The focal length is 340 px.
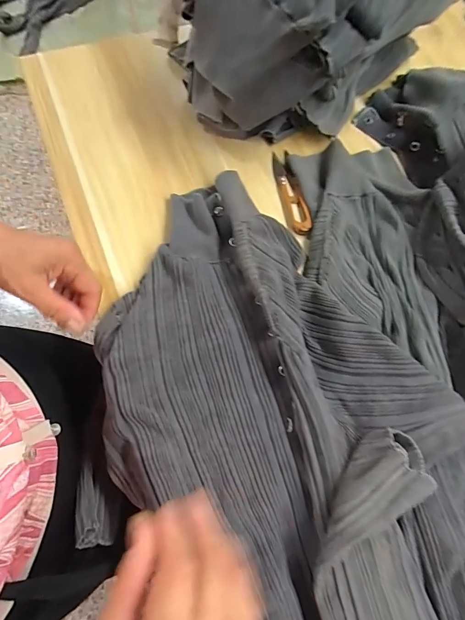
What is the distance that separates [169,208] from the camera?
0.402 metres

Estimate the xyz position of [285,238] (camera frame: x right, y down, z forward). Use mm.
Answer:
(58, -78, 373)

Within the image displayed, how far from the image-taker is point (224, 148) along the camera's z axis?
0.442 meters

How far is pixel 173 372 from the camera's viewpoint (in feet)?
1.099

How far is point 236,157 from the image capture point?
44.2cm

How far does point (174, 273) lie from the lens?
13.71 inches

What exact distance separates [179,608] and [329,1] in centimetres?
44.7

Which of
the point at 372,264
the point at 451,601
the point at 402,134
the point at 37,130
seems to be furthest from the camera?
the point at 37,130

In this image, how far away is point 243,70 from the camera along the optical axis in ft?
1.112

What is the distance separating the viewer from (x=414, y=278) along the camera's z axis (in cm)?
38.9

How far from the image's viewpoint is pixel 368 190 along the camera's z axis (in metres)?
0.405

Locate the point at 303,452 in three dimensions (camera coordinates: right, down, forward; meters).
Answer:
(0.064, 0.128, 0.309)

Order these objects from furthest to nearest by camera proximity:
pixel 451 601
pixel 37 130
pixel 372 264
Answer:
pixel 37 130, pixel 372 264, pixel 451 601

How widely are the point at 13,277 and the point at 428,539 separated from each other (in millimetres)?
409

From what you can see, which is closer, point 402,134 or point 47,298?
point 47,298

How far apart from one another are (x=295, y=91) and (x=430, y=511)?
42.2 centimetres

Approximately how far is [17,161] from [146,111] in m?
1.048

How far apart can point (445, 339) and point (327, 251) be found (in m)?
0.158

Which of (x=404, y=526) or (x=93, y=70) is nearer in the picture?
(x=404, y=526)

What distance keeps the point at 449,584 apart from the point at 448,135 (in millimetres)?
454

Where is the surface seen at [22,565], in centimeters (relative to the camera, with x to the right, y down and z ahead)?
(-19.1, 23.2, 31.1)

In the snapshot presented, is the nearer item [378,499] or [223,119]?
[378,499]

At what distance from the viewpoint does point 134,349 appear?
0.332m
